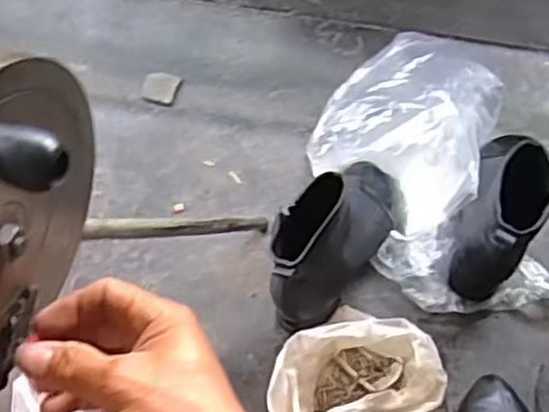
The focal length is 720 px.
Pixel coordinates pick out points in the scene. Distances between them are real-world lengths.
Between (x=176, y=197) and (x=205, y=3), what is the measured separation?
11.09 inches

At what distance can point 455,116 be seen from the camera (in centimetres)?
74.6

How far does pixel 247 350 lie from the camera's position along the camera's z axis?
747 mm

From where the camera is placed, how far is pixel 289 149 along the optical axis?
0.867 metres

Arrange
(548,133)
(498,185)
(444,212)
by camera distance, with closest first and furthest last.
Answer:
(498,185) → (444,212) → (548,133)

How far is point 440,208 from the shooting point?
2.559 feet

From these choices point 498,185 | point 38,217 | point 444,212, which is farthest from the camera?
point 444,212

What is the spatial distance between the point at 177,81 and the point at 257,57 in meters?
0.107

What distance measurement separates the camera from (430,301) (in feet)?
2.536

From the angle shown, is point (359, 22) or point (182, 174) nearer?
point (182, 174)

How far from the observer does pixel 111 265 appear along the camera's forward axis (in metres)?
0.775

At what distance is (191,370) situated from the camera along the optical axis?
0.343m

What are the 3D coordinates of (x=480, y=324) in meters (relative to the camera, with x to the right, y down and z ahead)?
(0.215, 0.124, 0.773)

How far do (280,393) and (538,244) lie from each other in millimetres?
352

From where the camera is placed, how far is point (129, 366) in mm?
337

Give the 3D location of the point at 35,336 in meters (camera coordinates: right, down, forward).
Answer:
(-0.124, 0.067, 0.370)

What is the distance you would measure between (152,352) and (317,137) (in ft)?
1.670

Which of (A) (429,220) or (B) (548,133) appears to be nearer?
(A) (429,220)

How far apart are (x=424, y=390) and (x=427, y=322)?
0.424 feet

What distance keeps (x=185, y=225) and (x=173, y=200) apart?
0.218 m

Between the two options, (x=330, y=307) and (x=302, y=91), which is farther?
(x=302, y=91)

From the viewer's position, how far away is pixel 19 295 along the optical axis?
0.355 meters

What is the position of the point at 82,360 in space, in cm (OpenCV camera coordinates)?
(-9.3, 7.5, 34.8)
